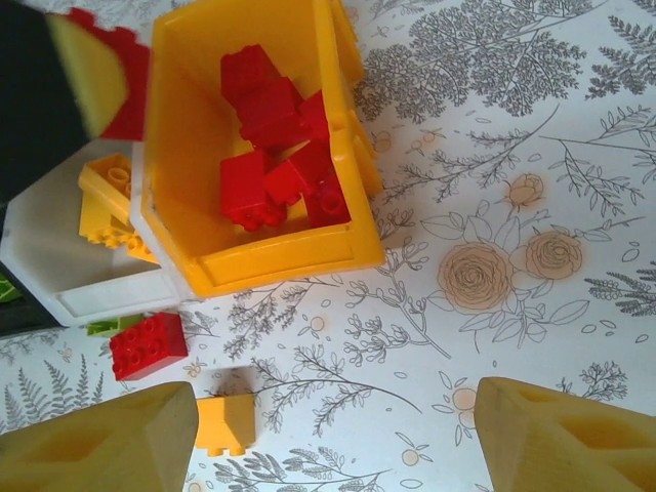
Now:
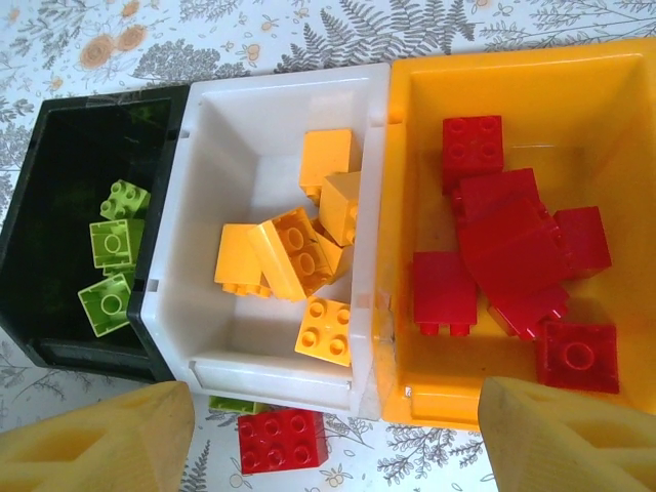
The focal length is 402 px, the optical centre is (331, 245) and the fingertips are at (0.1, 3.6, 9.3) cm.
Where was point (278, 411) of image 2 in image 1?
[138, 323]
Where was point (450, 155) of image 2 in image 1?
[229, 83]
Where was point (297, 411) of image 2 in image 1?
[151, 318]
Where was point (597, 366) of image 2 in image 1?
[344, 205]
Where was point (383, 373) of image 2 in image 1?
[166, 244]
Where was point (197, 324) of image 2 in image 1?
[63, 267]
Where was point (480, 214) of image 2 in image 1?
[254, 118]
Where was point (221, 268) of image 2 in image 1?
[84, 224]
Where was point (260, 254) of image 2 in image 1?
[96, 198]
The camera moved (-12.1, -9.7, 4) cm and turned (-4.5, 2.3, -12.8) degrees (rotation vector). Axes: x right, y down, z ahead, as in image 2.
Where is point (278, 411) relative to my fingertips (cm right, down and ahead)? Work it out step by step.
In image 1: (138, 323)
Lens distortion: small
Corrected for the turn = (138, 323) rotated by (4.5, -2.3, 12.8) degrees = (110, 245)
Shift in x = 110 - 278 = -168 px
Pixels from centre = 110 - 331 = -221 px
Depth = (focal length * move right - pixels from centre * move ahead) / shift = (402 * (-12.1) - (-221) * 4) / (-168) = (-4864.2 - (-884)) / (-168) = -3980.2 / (-168) = 23.7 cm
Right of the camera = (x - centre x) * depth / focal length = (278 - 331) * 23.7 / 402 = -3.1 cm
Down from the camera = (y - centre y) * depth / focal length = (411 - 245) * 23.7 / 402 = 9.8 cm
From the fingertips = (right, down, depth) - fingertips = (-3.1, 9.8, 23.7) - (0.1, 3.6, 9.3) = (-3.2, 6.2, 14.4) cm
Would the fingertips close on that exact spot? no
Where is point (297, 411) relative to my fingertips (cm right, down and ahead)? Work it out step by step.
In image 1: (151, 318)
Lens distortion: small
Corrected for the turn = (151, 318) rotated by (4.5, -2.3, 12.8) degrees = (124, 243)
Shift in x = 124 - 297 = -173 px
Pixels from centre = 124 - 331 = -207 px
Depth = (focal length * move right - pixels from centre * move ahead) / shift = (402 * (-12.1) - (-207) * 4) / (-173) = (-4864.2 - (-828)) / (-173) = -4036.2 / (-173) = 23.3 cm
Right of the camera = (x - centre x) * depth / focal length = (297 - 331) * 23.3 / 402 = -2.0 cm
Down from the camera = (y - centre y) * depth / focal length = (411 - 245) * 23.3 / 402 = 9.6 cm
From the fingertips = (right, down, depth) - fingertips = (-2.0, 9.6, 23.3) - (0.1, 3.6, 9.3) = (-2.1, 6.0, 14.0) cm
Would the fingertips close on that exact spot? no
